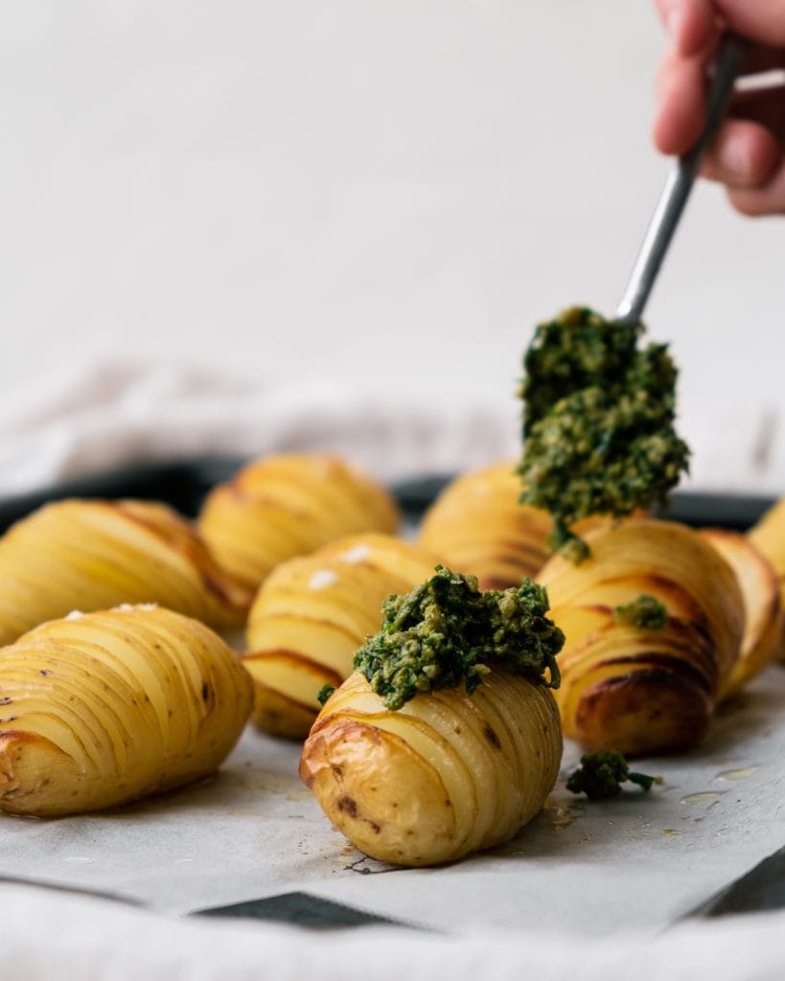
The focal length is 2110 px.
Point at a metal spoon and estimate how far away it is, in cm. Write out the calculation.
Pixel: (680, 185)
Endpoints: (623, 322), (739, 37)
Size in pixels = √((739 − 623)² + (322 − 37)²) = 308 px
Actual size ≈ 6.8 cm
Distance = focal length × actual size ÷ size in pixels = 2110 × 6.8 ÷ 308 = 46.6 cm
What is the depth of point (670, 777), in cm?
40.3
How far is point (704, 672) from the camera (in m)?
0.413
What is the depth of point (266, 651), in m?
0.428
